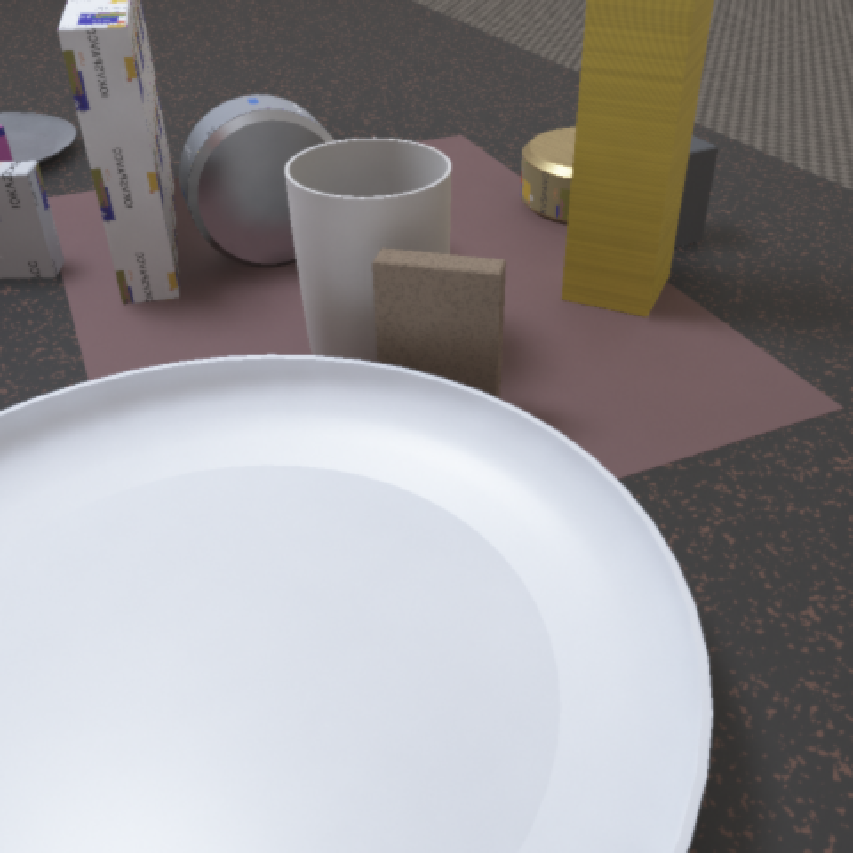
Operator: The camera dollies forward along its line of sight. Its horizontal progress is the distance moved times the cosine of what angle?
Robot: 36 deg
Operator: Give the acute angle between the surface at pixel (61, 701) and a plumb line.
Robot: 90 deg
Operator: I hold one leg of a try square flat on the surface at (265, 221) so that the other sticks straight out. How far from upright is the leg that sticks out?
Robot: 90 deg
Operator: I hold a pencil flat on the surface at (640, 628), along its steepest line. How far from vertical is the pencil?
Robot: 57 deg
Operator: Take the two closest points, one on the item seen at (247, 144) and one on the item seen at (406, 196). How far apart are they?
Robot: 2 in
